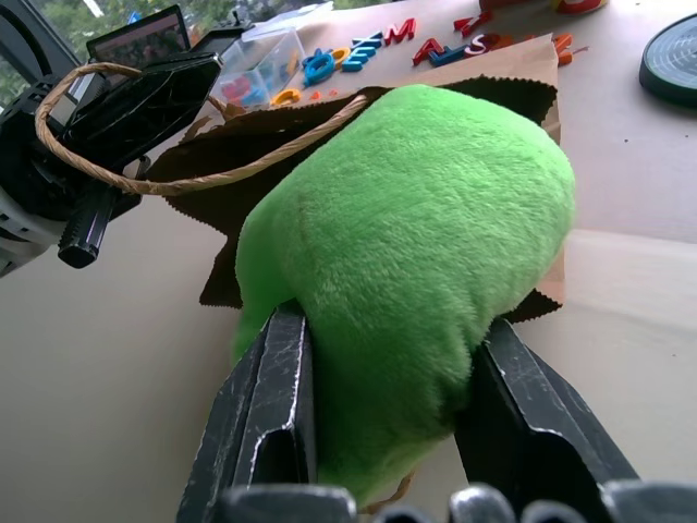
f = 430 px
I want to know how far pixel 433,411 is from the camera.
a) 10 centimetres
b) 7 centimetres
b
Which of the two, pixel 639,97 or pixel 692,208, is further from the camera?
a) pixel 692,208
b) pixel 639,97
b
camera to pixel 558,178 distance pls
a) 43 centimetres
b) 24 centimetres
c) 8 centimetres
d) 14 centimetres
c
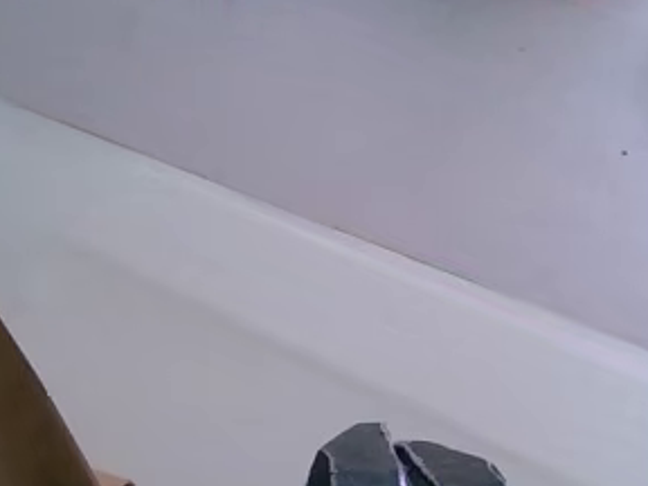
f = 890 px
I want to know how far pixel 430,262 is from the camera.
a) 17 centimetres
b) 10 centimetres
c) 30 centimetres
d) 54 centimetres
c
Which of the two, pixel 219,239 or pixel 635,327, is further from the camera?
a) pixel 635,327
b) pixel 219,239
b
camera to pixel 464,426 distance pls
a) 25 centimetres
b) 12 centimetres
a
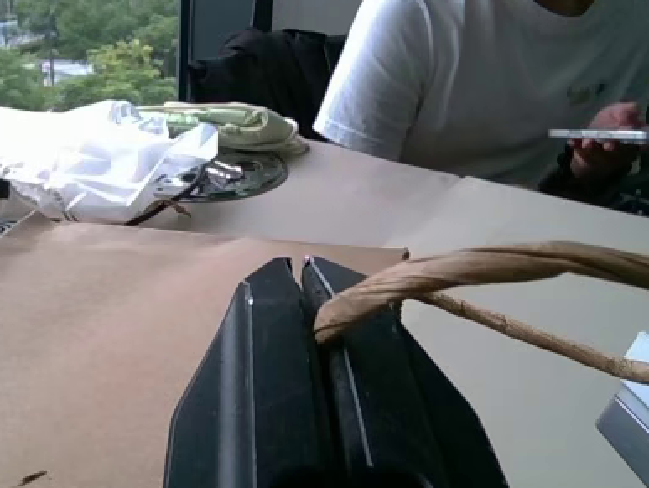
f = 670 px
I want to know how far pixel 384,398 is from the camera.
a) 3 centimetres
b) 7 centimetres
b
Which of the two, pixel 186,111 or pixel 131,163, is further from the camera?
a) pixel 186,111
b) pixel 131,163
a
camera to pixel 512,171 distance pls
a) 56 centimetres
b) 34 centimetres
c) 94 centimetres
c
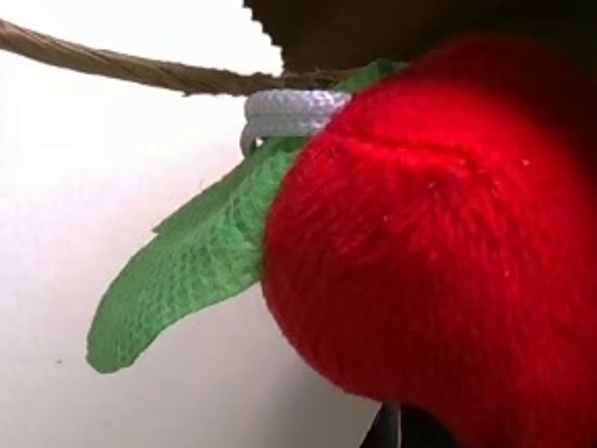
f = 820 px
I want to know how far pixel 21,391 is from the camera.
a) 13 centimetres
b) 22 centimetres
b
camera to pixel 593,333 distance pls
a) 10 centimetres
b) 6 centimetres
b
